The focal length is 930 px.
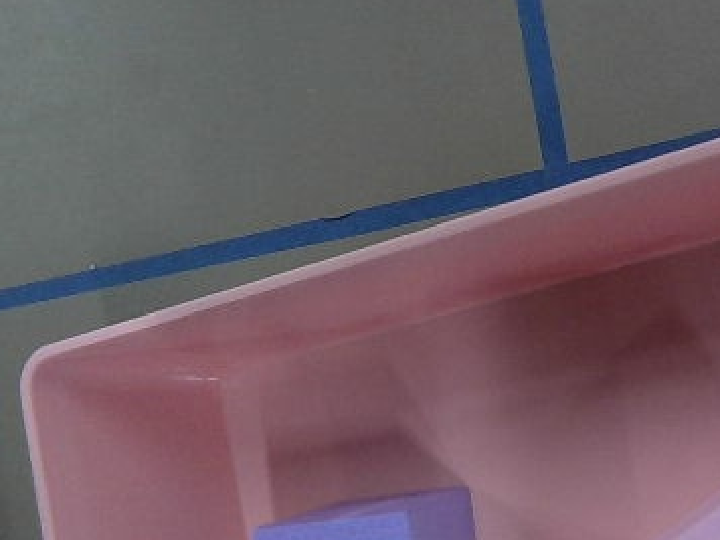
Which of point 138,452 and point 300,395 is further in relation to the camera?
point 300,395

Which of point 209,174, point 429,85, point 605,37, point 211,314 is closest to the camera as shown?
point 211,314

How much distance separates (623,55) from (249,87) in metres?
0.166

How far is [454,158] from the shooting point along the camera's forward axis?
0.378 m

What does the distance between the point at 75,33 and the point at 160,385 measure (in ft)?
0.634

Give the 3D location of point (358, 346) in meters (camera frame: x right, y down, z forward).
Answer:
(0.000, 0.032, 0.386)

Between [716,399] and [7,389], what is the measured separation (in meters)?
0.336

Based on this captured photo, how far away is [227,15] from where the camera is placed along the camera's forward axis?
434 mm

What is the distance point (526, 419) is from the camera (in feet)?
1.156

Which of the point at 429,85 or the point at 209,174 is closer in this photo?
the point at 429,85

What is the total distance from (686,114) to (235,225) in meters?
0.198

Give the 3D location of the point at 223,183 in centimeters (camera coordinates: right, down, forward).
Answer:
(-6.0, -3.9, 42.7)

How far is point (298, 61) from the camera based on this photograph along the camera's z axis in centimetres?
41.5

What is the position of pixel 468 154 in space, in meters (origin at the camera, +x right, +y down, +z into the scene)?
(0.044, -0.046, 0.376)

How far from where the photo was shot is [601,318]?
13.50 inches

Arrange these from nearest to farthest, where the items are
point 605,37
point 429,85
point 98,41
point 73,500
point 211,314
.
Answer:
point 211,314
point 73,500
point 605,37
point 429,85
point 98,41

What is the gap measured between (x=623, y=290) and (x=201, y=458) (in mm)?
185

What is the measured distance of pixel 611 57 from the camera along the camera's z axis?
1.158ft

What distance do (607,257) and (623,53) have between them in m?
0.082

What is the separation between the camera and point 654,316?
0.334 metres

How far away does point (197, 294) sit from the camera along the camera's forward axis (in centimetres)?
42.9

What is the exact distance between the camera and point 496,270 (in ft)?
1.038

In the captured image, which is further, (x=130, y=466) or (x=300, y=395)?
(x=300, y=395)
